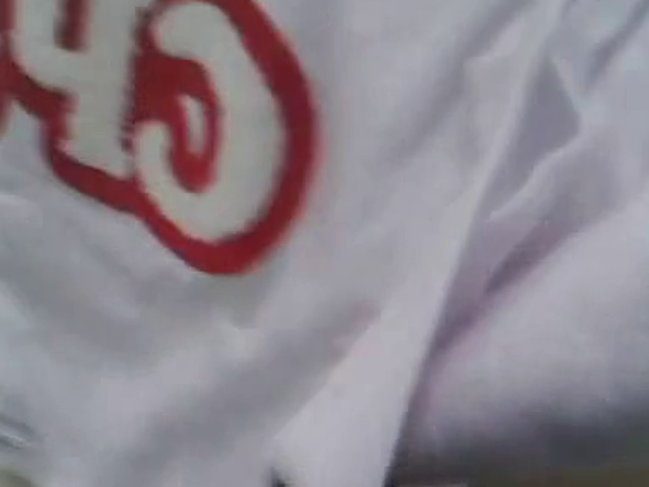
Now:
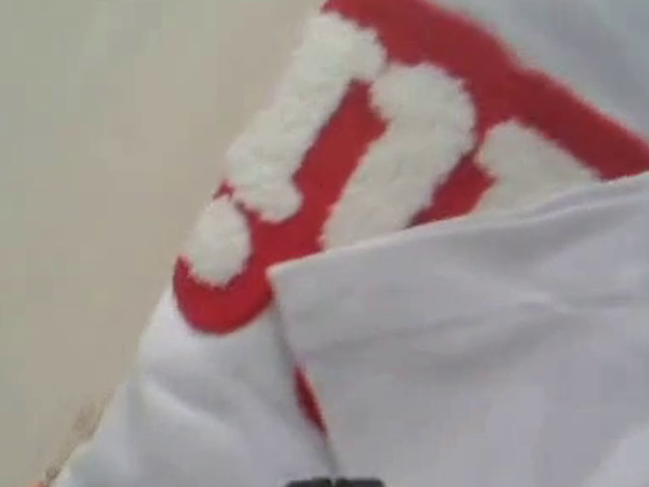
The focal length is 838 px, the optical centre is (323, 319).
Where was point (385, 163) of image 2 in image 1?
out of view
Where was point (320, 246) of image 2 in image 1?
[19, 64]
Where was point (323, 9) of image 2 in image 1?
out of view
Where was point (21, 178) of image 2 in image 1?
out of view
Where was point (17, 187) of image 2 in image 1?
out of view
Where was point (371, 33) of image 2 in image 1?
out of view
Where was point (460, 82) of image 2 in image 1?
out of view
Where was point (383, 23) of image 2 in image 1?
out of view
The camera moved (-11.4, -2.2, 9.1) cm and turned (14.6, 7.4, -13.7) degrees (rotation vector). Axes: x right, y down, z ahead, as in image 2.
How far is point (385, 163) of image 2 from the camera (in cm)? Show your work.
Same point in image 1: out of view, so can't triangulate
Depth by eye ≈ 16.6 cm
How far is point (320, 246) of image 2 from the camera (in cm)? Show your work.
Same point in image 1: (19, 64)
Lens distortion: small
Corrected for the turn = (19, 64) rotated by (-14.6, -7.4, 13.7) degrees = (-44, 200)
Shift in x = -44 − 320 = -364 px
Pixels from centre = -44 − 323 = -367 px
Depth = (focal length × move right − pixels from centre × move ahead) ÷ shift = (838 × (-11.4) − (-367) × 9.1) ÷ (-364) = (-9553.2 − (-3339.7)) ÷ (-364) = -6213.5 ÷ (-364) = 17.1 cm
